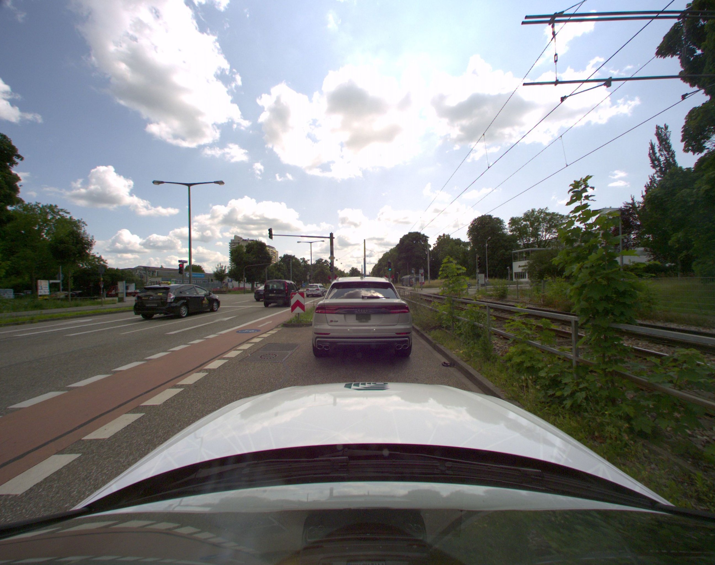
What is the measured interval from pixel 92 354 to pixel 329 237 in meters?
17.7

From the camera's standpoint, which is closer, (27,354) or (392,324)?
(392,324)

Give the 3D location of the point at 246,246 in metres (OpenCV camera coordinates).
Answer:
(-27.26, -7.91, 63.04)

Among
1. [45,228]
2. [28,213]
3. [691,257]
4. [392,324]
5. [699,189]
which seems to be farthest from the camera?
[45,228]

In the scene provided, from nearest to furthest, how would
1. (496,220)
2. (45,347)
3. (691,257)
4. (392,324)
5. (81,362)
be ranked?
1. (392,324)
2. (81,362)
3. (45,347)
4. (691,257)
5. (496,220)

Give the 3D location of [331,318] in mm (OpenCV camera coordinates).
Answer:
(-561, 675, 4825)

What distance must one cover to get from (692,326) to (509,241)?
6785 centimetres

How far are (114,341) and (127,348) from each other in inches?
53.1

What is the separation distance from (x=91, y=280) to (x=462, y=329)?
7211 cm

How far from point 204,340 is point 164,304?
5839mm

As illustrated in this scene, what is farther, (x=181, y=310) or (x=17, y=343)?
(x=181, y=310)

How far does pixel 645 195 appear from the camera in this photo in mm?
11179

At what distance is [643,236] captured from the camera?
1864cm

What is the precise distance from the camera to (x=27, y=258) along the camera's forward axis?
144ft

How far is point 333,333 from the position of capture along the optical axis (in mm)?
4756

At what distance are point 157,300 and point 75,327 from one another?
253 centimetres

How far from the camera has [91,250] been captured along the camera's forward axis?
2456 centimetres

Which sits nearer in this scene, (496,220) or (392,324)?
(392,324)

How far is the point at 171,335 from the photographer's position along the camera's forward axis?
818cm

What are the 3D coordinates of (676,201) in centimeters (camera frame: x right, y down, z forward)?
(1231, -306, 1049)

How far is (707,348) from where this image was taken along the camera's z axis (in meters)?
5.29

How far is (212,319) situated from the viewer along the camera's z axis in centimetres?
1182

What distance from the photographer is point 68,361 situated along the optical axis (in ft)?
17.7
